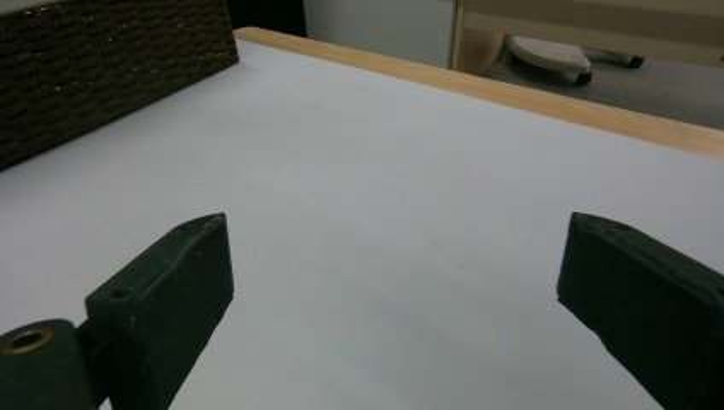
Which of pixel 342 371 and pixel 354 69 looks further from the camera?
pixel 354 69

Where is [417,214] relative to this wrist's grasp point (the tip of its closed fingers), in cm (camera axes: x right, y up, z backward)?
(3.4, -0.1, -17.3)

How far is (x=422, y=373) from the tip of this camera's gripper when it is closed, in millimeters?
122

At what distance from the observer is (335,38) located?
1674 mm

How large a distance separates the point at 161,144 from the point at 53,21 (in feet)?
0.471

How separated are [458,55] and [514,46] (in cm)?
46.2

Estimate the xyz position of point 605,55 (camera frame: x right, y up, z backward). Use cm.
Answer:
(122.7, 75.0, -185.1)

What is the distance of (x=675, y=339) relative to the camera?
0.066 m

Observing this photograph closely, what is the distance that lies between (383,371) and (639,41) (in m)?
1.383

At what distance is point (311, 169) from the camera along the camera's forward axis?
334 mm

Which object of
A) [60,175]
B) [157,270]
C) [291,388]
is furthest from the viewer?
[60,175]

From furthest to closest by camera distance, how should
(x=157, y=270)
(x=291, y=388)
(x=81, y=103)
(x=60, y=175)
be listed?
(x=81, y=103) > (x=60, y=175) > (x=291, y=388) > (x=157, y=270)

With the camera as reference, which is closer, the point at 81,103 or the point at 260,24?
the point at 81,103

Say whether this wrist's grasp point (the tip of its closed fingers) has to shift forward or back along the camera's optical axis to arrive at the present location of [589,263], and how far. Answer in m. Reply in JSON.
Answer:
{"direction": "back", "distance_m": 0.029}

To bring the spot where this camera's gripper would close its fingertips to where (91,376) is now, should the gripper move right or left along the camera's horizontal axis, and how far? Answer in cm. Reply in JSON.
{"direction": "left", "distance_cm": 5.1}

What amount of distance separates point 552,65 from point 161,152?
5.698 feet

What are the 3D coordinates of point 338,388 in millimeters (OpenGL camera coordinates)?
(-12, -97, -195)

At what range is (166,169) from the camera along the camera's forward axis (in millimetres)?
347

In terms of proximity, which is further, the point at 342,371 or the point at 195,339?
the point at 342,371

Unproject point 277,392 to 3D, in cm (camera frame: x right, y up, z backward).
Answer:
(-4.4, -9.9, -19.6)

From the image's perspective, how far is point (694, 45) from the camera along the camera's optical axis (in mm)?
1058

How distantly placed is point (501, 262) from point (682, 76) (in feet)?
6.721

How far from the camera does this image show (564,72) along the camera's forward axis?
1.739 meters

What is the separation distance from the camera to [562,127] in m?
0.359

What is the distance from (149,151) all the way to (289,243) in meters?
0.207

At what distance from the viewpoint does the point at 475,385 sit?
192mm

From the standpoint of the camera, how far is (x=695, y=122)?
4.554 ft
